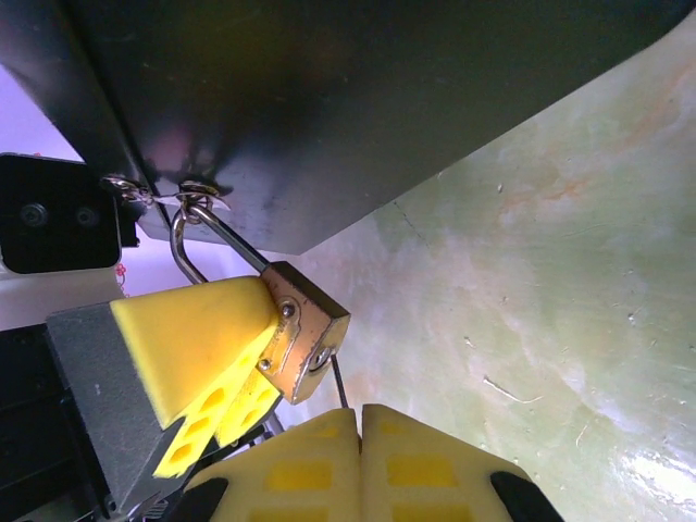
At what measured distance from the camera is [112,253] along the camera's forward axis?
0.169 meters

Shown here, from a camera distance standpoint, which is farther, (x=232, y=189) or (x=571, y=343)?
(x=232, y=189)

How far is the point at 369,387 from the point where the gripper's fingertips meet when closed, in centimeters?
15.3

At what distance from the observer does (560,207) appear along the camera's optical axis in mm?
114

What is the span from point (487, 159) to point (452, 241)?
0.034m

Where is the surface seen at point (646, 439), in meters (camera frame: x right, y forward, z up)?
(0.066, 0.094, -0.040)

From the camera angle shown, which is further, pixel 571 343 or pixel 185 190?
pixel 185 190

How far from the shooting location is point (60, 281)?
0.154 m

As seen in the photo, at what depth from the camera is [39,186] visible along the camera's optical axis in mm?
147

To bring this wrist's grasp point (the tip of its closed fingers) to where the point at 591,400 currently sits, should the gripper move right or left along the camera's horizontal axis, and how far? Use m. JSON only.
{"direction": "right", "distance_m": 0.059}

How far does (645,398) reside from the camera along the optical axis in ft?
0.307

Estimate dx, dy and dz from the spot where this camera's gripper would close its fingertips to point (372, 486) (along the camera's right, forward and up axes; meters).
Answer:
(0.001, -0.033, 0.004)

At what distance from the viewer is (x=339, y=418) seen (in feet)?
0.274

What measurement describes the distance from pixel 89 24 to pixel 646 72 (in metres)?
0.107

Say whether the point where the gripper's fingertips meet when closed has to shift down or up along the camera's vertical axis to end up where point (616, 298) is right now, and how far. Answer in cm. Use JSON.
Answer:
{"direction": "up", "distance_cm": 2.8}

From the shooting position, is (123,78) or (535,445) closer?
(123,78)

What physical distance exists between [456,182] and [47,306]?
0.155 m

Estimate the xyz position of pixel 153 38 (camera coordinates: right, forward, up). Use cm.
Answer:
(-2.9, 6.3, 3.3)

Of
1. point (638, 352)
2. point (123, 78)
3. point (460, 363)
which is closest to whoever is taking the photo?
point (123, 78)

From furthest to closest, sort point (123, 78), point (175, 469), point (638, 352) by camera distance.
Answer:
point (175, 469) → point (638, 352) → point (123, 78)

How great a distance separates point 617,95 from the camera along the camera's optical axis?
0.320ft

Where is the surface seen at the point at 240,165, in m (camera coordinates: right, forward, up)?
(-0.029, 0.112, 0.025)

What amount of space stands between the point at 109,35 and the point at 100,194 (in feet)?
0.399

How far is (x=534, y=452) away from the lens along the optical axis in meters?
0.125

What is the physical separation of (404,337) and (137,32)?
16.6 centimetres

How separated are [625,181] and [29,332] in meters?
0.174

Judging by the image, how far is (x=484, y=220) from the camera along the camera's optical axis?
14.3cm
